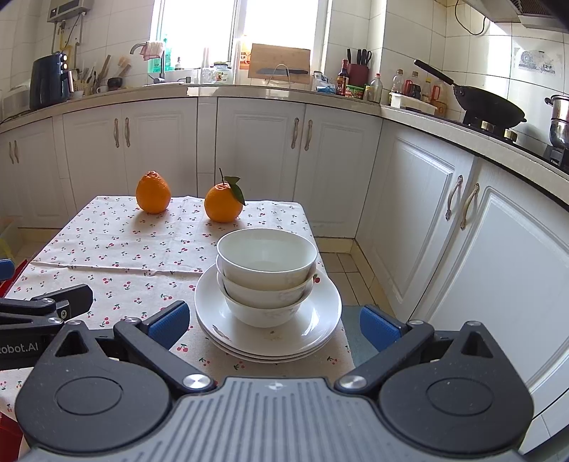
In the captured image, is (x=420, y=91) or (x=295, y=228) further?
(x=420, y=91)

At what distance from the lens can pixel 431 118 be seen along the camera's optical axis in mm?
677

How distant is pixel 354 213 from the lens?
135.6 cm

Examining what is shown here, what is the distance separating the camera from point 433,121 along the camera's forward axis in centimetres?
66.8

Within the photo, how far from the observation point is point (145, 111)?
978 millimetres

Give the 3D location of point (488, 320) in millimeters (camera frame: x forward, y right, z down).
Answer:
(502, 554, 199)

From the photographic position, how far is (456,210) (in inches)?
25.29

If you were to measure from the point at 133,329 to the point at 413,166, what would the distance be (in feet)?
3.360

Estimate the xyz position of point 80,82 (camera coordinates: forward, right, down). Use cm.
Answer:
(109.5, -123.5, -102.5)

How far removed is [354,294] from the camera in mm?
1209

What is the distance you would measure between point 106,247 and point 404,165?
102.9cm

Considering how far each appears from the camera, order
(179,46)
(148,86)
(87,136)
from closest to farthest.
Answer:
(148,86) → (87,136) → (179,46)

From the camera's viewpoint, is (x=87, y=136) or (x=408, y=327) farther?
(x=87, y=136)

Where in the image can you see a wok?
[487, 103]

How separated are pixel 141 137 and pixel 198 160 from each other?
30.6cm

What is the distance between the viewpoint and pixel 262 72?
1.281 meters

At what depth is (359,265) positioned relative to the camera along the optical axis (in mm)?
1359

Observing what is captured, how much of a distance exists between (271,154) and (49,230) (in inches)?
57.59
